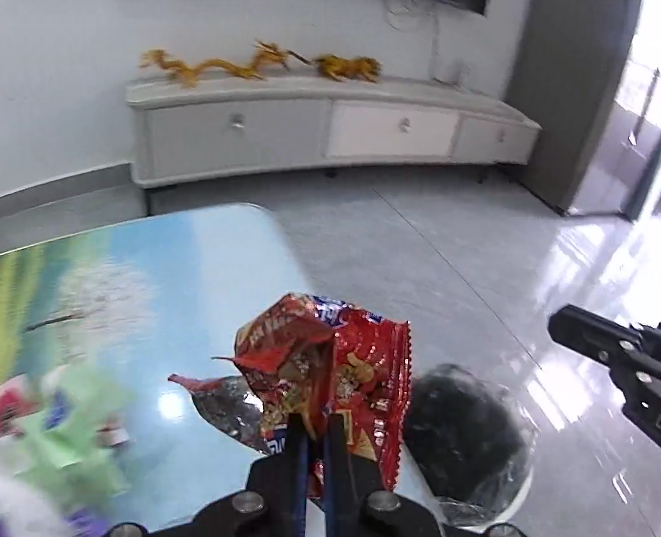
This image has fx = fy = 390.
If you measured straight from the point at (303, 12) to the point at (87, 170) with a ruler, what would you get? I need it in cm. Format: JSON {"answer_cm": 98.8}
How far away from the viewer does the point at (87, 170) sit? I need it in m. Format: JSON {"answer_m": 1.242}
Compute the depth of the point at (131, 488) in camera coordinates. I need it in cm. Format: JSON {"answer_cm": 18.3}
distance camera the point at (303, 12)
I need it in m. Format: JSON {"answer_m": 1.229}
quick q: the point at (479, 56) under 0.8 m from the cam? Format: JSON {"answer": false}
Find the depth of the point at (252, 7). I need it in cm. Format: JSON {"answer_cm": 114.3}
